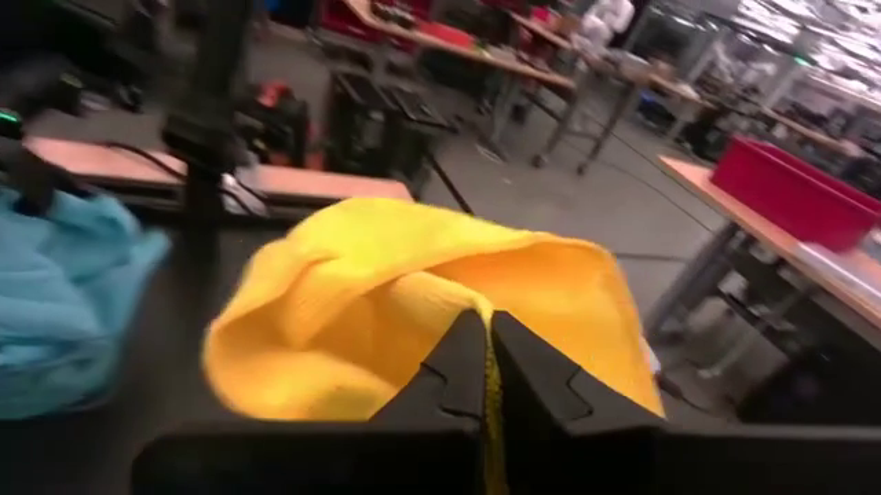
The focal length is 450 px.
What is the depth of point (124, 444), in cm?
39.0
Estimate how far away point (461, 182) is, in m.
3.27
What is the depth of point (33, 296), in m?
0.33
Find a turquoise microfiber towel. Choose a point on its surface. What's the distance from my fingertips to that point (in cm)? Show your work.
Where the fingertips would meet: pixel (486, 326), depth ≈ 10.9 cm
Turquoise microfiber towel: pixel (80, 256), depth ≈ 38.5 cm
Forward = object depth − fingertip depth = 38.5 − 10.9 = 27.6 cm
Right of the fingertips ≈ -32.7 cm
Down from the fingertips ≈ -1.3 cm
Distance = √(forward² + right² + down²) = √(27.6² + (-32.7)² + (-1.3)²) = 42.8 cm
